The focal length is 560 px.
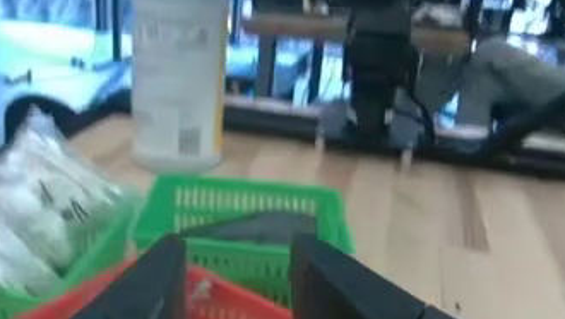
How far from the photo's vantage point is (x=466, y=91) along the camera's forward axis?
2006mm

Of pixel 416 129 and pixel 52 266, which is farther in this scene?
pixel 416 129

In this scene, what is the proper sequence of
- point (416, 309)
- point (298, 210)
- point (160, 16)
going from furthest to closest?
point (160, 16), point (298, 210), point (416, 309)

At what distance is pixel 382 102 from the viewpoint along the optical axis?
724 mm

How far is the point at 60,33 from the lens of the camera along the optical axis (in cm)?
491.8

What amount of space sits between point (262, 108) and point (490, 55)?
4.317 ft

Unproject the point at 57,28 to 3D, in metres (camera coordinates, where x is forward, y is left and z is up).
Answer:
(4.924, 2.100, 1.228)

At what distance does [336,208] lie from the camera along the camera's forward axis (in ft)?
1.464

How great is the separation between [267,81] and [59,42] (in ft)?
11.277

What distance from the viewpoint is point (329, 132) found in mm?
736

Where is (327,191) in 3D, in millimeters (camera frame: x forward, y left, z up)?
(468, -35, -26)

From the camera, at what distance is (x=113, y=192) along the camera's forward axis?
39.4 centimetres

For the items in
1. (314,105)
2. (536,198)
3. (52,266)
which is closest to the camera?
(52,266)

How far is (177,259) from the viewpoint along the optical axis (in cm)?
8.9

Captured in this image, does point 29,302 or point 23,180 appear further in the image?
point 23,180

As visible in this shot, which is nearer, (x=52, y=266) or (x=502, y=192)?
(x=52, y=266)

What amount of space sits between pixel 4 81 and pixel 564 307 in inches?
170.02

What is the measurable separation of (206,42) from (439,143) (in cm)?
33.1

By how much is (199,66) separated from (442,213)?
11.47 inches

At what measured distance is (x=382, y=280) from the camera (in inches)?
3.42

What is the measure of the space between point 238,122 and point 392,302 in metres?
0.702

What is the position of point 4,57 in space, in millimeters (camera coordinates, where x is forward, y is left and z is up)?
(4447, 2380, 877)

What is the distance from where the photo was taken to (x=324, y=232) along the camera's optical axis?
1.475 feet
